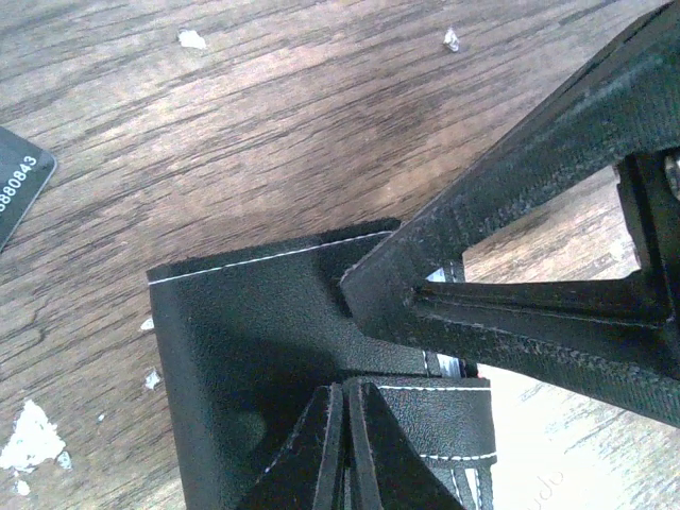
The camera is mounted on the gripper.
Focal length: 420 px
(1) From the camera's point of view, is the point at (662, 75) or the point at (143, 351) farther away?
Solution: The point at (143, 351).
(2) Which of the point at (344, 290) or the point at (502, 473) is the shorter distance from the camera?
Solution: The point at (344, 290).
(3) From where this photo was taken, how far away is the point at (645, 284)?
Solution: Roughly 79 mm.
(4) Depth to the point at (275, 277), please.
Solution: Roughly 88 mm.
